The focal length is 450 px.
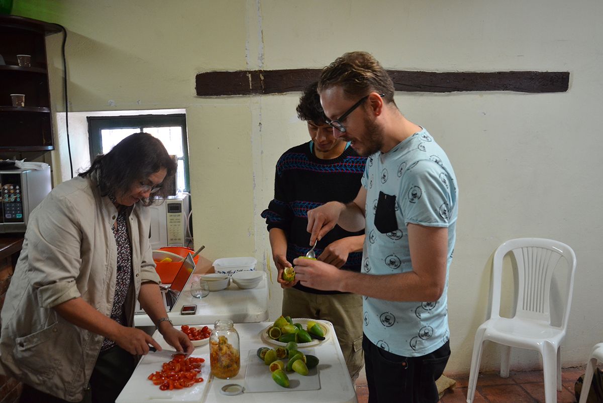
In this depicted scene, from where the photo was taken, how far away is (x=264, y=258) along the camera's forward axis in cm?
303

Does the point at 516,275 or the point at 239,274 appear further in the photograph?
the point at 516,275

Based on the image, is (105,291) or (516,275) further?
(516,275)

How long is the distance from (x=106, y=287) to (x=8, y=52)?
190cm

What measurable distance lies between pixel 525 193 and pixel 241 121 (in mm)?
2049

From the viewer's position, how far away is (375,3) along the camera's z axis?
9.48ft

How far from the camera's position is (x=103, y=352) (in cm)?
181

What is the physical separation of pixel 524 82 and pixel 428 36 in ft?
2.46

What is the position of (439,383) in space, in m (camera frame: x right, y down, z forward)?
(0.93, 1.23, 3.01)

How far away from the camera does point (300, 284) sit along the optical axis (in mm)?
2158

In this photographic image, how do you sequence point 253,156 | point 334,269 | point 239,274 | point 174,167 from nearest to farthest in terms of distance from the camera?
1. point 334,269
2. point 174,167
3. point 239,274
4. point 253,156

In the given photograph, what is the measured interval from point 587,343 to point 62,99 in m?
4.06

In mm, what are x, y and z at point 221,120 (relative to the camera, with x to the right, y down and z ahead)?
(-522, -534, 2920)

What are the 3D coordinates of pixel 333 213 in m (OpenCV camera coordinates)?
(0.13, 0.05, 1.80)

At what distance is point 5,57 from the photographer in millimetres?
2727

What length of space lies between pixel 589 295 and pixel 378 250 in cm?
265

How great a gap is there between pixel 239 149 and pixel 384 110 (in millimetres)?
1673

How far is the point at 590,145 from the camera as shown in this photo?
10.4ft

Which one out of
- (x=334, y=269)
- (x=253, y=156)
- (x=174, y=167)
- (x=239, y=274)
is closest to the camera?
(x=334, y=269)

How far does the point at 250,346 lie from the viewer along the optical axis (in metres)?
1.73

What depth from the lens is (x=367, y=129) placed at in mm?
1423

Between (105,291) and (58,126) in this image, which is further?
(58,126)

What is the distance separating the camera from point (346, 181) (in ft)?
6.80
